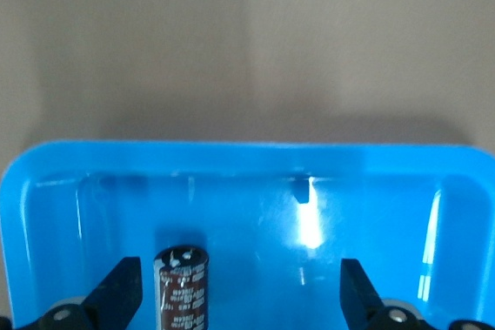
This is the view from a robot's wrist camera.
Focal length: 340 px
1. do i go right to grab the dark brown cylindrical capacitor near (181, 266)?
No.
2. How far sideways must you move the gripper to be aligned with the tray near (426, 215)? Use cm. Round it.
Right: 11 cm.
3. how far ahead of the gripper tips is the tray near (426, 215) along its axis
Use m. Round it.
Roughly 0.04 m.
